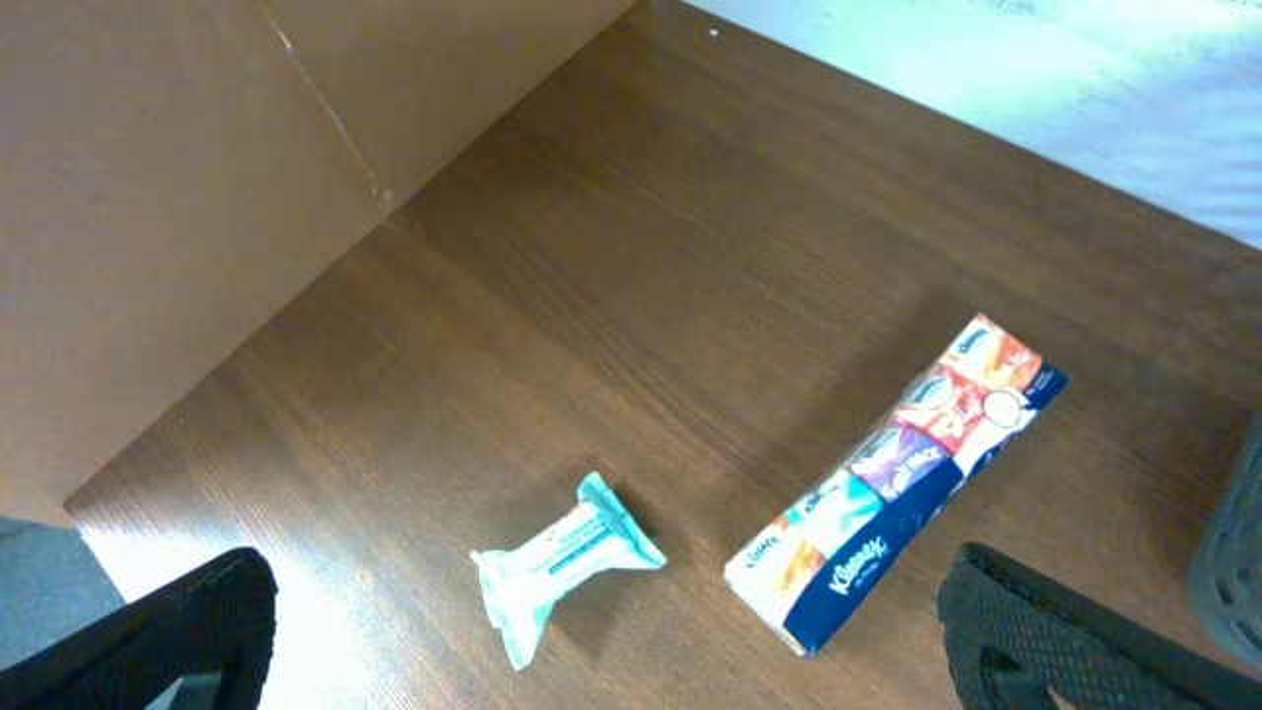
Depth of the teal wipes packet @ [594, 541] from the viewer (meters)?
Roughly 0.437 m

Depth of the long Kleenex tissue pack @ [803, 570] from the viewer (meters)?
Roughly 0.403 m

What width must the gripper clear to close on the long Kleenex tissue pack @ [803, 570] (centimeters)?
Roughly 6.2 cm

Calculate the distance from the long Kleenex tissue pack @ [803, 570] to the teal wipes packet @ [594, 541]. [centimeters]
Roughly 13.8 cm

